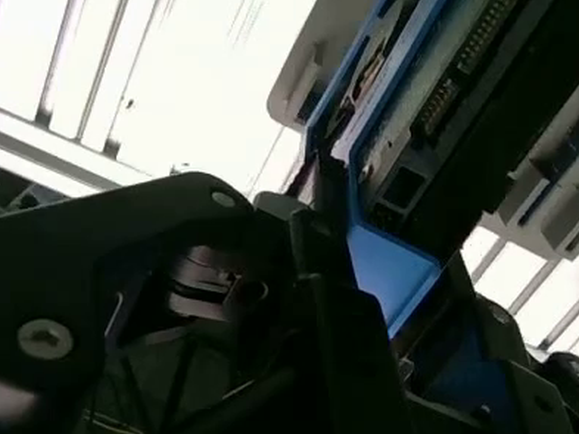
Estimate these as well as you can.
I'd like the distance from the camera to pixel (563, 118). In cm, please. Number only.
31.5
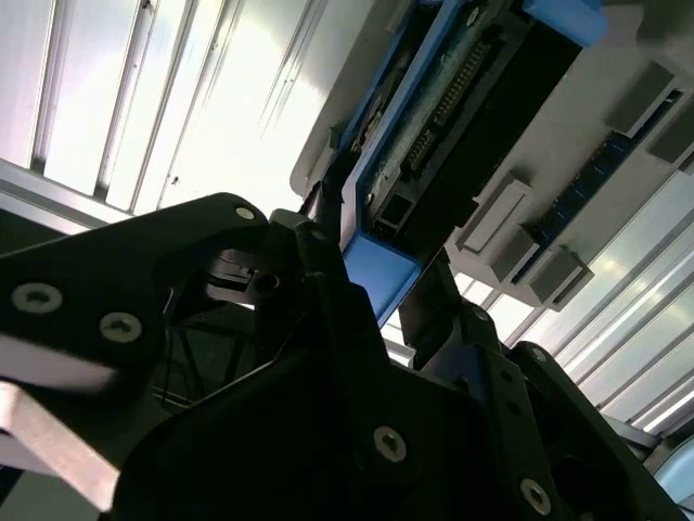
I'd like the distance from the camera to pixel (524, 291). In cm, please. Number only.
31.1
